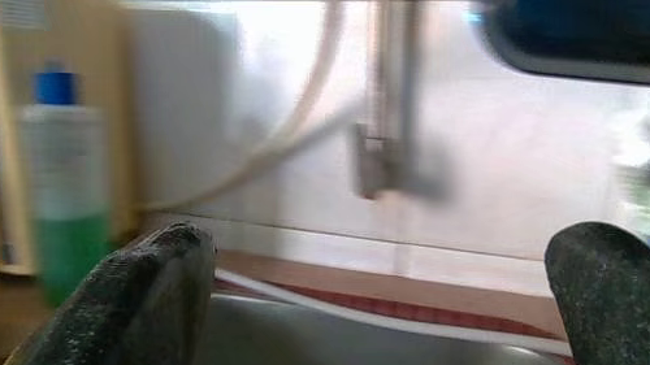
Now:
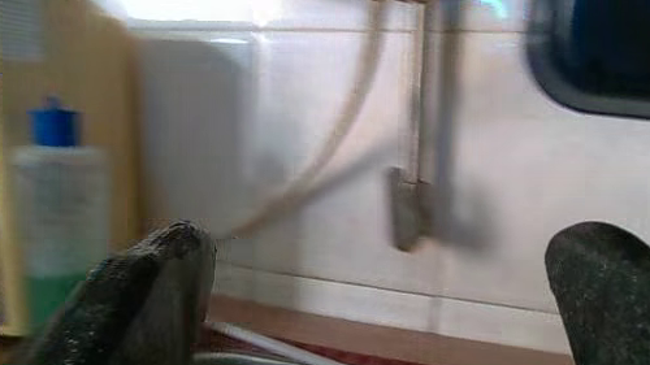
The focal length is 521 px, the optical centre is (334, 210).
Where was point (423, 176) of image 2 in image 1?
[389, 133]
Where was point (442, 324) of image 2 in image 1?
[408, 268]
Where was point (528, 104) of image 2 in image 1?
[481, 66]
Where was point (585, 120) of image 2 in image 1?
[530, 80]
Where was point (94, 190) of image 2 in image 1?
[92, 144]
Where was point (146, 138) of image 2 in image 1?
[139, 102]
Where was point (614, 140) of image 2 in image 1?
[557, 99]
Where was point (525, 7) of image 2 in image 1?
out of view
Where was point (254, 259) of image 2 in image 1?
[239, 211]
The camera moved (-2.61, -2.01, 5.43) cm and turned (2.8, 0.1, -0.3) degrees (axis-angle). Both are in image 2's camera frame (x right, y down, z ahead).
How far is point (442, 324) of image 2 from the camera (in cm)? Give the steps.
In image 1: (408, 268)
Lens distortion: small
Corrected for the turn = (408, 268) rotated by (-2.8, -0.1, 0.3) degrees = (407, 294)
Parallax in x = 407 - 442 = -35 px
Pixels from centre = 407 - 334 = 73 px
Depth = (focal length · move right - pixels from centre · move ahead) / parallax = (521 · (-2.61) - 73 · 5.43) / (-35) = (-1359.81 - 396.39) / (-35) = -1756.2 / (-35) = 50.2 cm
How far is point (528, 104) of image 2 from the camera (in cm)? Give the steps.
In image 1: (481, 66)
Lens distortion: small
Corrected for the turn = (481, 66) rotated by (-2.8, -0.1, 0.3) degrees = (479, 94)
Parallax in x = 479 - 528 = -49 px
Pixels from centre = 479 - 334 = 145 px
Depth = (focal length · move right - pixels from centre · move ahead) / parallax = (521 · (-2.61) - 145 · 5.43) / (-49) = (-1359.81 - 787.35) / (-49) = -2147.16 / (-49) = 43.8 cm
